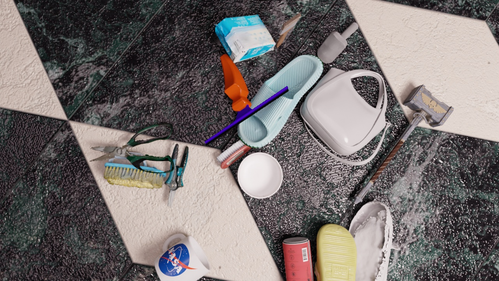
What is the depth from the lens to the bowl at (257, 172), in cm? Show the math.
Opposite edges: (260, 152), (260, 198)
Physical size parallel to the image plane ~ 10.9 cm
Size in pixels = 198 - 152 = 46 px
Focal length ~ 360 px
Distance = focal length * physical size / size in pixels = 360 * 10.9 / 46 = 85.3 cm
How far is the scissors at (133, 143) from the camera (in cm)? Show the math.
Opposite edges: (90, 160), (172, 160)
Physical size parallel to the image plane ~ 19.0 cm
Size in pixels = 172 - 90 = 82 px
Distance = focal length * physical size / size in pixels = 360 * 19.0 / 82 = 83.4 cm
